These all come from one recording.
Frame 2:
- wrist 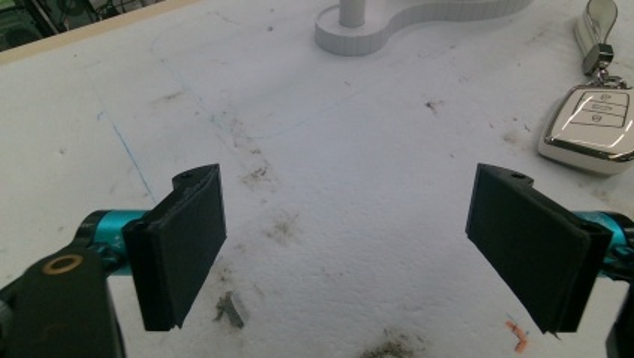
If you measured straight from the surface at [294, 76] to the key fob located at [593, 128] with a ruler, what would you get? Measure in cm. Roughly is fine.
18

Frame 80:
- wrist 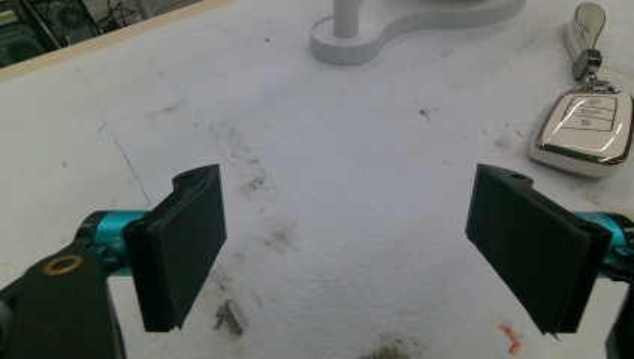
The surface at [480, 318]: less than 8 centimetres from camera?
no

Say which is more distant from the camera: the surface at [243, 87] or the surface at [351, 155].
surface at [243, 87]

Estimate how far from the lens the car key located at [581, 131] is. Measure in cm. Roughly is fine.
18

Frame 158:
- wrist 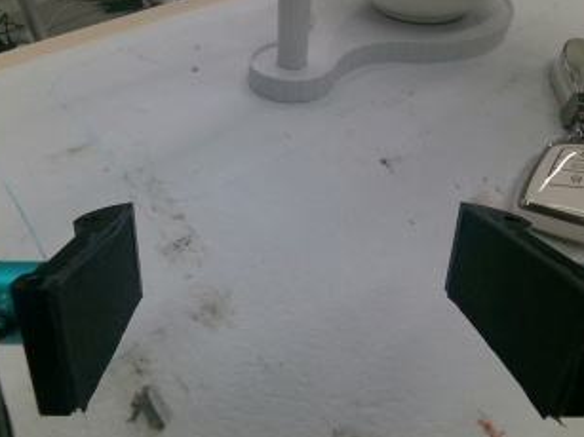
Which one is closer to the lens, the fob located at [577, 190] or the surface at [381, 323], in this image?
surface at [381, 323]

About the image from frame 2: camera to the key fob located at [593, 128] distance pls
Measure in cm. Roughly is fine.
17

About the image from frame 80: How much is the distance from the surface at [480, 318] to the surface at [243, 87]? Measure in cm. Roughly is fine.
21

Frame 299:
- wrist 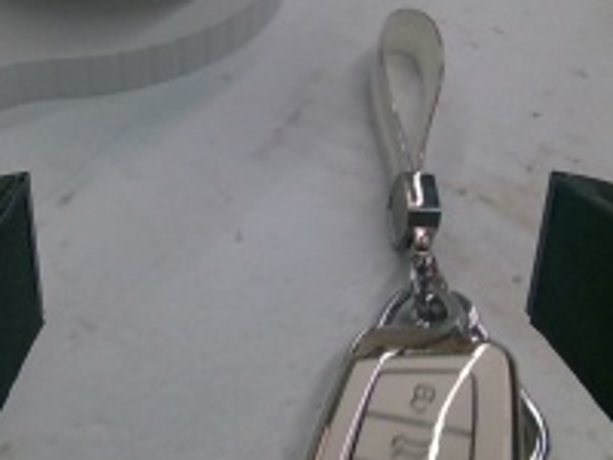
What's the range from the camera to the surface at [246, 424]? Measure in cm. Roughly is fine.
15

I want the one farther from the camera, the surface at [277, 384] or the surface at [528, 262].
surface at [528, 262]

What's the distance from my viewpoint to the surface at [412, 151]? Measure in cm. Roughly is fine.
20

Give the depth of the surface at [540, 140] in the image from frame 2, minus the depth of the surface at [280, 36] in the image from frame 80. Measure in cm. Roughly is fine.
-11

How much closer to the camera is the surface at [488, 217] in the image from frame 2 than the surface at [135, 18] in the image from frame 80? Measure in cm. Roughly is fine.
152

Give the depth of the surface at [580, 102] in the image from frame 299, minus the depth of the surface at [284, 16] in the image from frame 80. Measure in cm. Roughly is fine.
-8

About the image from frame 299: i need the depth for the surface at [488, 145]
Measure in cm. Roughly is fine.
22

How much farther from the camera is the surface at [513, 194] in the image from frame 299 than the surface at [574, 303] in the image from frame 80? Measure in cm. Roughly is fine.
14

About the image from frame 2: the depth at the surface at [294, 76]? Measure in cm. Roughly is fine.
24

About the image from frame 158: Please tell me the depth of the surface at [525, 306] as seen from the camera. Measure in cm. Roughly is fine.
8

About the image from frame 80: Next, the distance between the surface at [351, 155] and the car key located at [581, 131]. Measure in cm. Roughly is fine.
12

